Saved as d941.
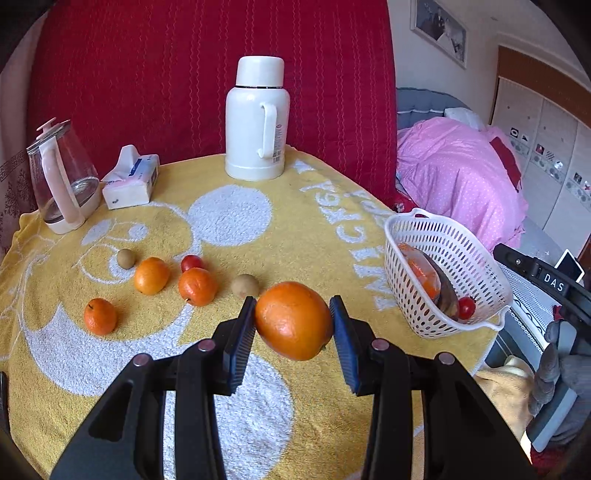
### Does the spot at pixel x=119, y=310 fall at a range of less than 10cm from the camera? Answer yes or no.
No

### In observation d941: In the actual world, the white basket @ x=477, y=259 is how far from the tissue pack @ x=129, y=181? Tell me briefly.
Approximately 55.9cm.

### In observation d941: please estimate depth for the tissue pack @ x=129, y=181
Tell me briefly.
30.8cm or so.

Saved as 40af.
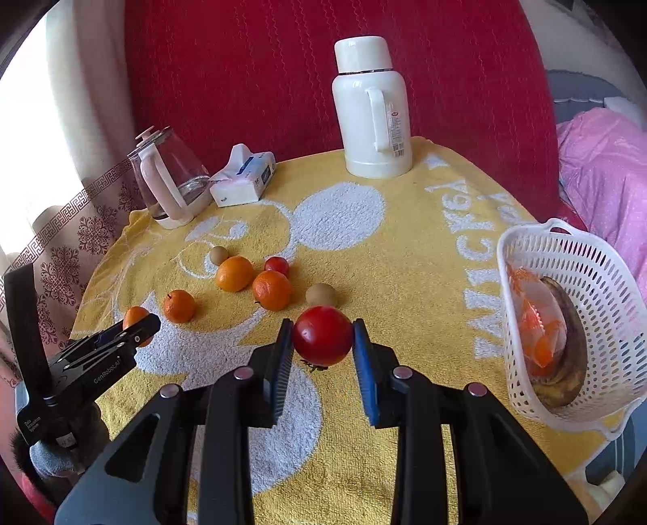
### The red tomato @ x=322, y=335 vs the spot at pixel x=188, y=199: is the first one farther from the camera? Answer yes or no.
No

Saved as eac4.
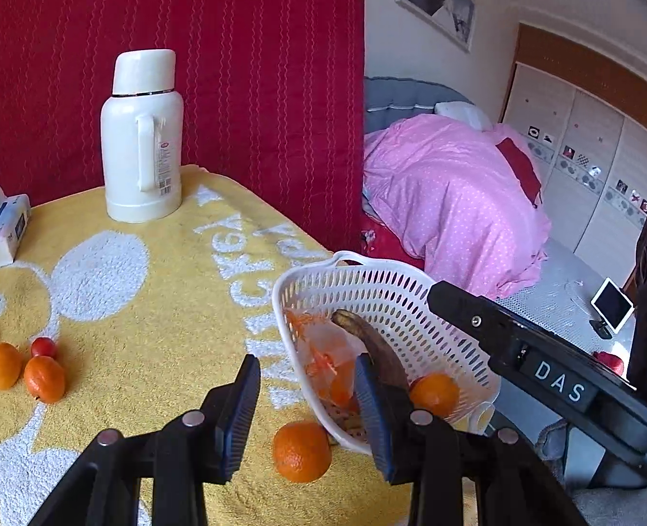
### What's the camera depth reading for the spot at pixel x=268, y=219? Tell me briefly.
45.0cm.

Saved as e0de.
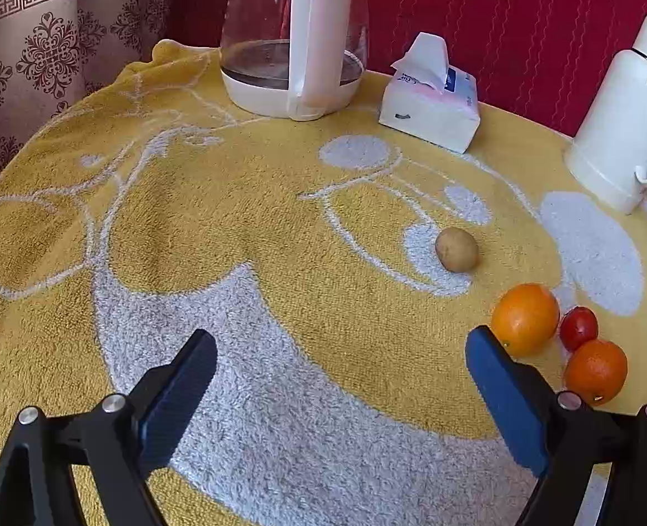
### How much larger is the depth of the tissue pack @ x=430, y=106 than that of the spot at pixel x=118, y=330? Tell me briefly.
The gap is 13.1cm.

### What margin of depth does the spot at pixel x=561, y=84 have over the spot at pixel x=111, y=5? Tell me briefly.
I'd say 14.1cm.

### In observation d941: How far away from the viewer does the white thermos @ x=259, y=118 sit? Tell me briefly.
Close to 34.6cm.

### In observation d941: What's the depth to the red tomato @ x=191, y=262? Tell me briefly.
It's 23.5cm away.

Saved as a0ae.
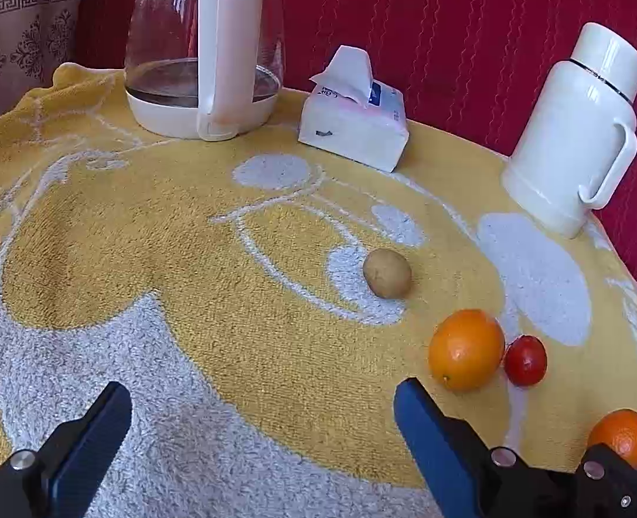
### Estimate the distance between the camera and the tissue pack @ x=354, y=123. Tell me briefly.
Roughly 29.5cm.

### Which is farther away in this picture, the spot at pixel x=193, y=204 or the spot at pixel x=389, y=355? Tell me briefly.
It's the spot at pixel x=193, y=204.

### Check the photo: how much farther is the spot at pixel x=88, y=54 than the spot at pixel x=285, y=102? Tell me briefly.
Estimated 24.2cm.

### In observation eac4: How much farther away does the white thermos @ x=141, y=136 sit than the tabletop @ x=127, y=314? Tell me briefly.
The white thermos @ x=141, y=136 sits 3.6cm further back.

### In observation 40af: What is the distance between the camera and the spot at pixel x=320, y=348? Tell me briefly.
Around 10.9cm.

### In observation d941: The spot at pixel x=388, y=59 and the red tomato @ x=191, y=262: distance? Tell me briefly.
The distance is about 131.4cm.

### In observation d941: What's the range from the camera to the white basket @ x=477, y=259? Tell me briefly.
24.2cm from the camera.

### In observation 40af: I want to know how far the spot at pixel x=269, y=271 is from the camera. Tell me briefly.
24.1cm.

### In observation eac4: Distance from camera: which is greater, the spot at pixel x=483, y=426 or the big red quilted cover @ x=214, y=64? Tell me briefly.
My answer is the big red quilted cover @ x=214, y=64.

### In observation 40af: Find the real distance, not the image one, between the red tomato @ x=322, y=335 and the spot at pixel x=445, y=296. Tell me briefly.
The distance is about 15.6cm.

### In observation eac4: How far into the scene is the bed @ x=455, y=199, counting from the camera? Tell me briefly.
That's 99.0cm.

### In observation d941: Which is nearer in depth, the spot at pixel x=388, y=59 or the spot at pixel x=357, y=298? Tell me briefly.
The spot at pixel x=357, y=298 is closer to the camera.

